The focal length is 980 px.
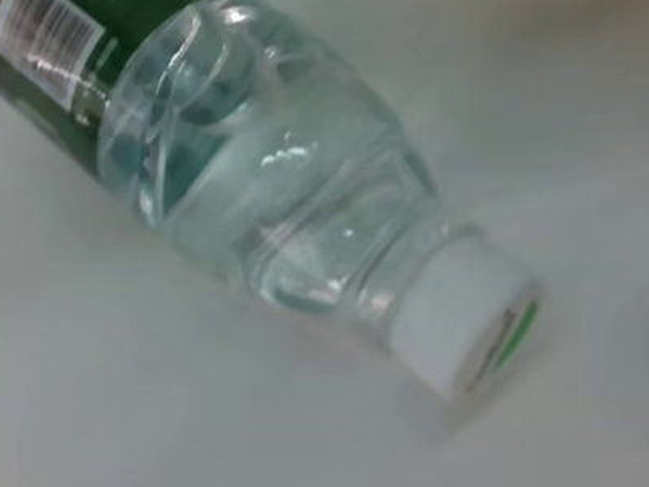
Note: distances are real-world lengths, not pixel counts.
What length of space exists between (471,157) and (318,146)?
0.06m

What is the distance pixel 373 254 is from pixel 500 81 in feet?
0.28

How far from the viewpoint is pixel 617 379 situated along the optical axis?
8.76 inches

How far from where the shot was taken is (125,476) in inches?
9.33

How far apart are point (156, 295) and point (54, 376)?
0.03m

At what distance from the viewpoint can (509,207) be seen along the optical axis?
24.8 centimetres

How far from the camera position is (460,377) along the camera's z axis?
0.20 meters

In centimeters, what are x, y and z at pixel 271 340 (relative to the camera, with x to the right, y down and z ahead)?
(-1.3, 2.4, 24.5)

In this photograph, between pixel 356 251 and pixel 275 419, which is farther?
pixel 275 419

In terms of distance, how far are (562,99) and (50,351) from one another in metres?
0.15

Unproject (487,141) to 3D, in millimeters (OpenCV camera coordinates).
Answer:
(43, -27, 258)

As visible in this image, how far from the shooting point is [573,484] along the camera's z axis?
8.43 inches

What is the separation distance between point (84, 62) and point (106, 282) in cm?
6.6

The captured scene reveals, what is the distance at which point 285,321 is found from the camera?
0.25m

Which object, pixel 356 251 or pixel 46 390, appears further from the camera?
pixel 46 390

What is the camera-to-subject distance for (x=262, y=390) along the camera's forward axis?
240 millimetres

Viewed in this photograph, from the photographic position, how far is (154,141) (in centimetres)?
21.4

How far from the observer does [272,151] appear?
0.21 metres

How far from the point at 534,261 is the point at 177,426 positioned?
0.10 meters

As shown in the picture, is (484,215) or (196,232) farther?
(484,215)

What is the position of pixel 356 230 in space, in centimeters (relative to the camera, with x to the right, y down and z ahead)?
(0.7, -0.3, 20.6)
